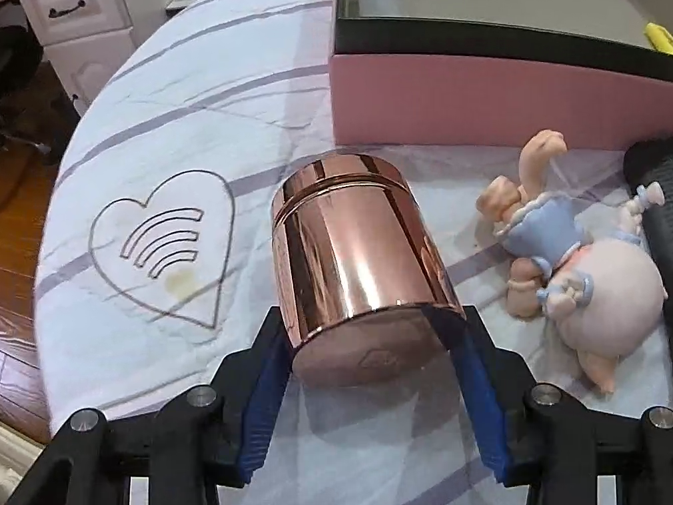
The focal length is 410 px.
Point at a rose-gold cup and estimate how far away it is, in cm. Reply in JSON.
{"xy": [358, 264], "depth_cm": 9.6}
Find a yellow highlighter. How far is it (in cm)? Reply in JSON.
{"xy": [658, 35], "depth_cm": 23.5}
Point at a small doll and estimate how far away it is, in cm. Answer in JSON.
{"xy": [602, 294], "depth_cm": 10.5}
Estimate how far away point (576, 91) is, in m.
0.151
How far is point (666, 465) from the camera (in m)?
0.049
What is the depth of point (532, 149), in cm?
12.5
